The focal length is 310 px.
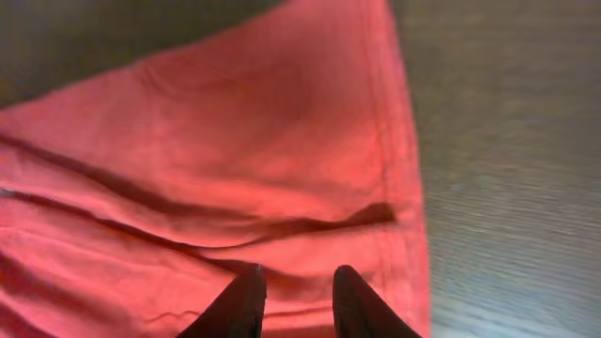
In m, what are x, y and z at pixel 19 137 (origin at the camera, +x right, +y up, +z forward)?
(-0.270, 0.030, 0.292)

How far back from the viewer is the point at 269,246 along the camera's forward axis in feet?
0.696

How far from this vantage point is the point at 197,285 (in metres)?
0.231

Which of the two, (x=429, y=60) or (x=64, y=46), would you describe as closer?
(x=429, y=60)

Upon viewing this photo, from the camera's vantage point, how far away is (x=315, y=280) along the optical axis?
0.200 metres

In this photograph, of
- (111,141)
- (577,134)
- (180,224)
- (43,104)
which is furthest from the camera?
(43,104)

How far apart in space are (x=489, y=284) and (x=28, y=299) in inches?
15.14

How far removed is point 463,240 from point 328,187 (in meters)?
0.086

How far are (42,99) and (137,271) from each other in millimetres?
187

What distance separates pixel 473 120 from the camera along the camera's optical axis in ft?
0.579

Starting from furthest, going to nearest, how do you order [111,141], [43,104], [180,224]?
1. [43,104]
2. [111,141]
3. [180,224]

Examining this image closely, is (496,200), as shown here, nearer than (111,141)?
Yes

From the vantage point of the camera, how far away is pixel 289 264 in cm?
20.6

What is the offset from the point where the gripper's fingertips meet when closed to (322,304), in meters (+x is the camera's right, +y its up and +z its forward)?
(0.016, -0.054, 0.104)

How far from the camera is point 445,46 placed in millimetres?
182

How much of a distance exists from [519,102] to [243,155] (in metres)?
0.174

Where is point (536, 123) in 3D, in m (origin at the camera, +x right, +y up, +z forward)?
(0.132, 0.025, 0.167)

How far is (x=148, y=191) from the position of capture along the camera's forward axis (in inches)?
9.72

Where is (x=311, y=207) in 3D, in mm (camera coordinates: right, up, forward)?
(9, -26, 205)

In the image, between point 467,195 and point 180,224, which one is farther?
point 180,224

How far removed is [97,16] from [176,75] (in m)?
0.107

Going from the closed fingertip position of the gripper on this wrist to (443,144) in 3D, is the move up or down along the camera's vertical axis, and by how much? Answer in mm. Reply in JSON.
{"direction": "up", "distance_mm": 49}

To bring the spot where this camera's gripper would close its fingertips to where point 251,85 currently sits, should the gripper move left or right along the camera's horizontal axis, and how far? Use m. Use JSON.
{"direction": "left", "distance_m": 0.033}

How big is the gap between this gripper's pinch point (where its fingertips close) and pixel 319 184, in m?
0.112

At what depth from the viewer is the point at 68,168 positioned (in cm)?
27.4

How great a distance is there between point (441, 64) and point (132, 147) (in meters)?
0.240

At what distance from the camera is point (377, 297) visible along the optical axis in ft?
0.234
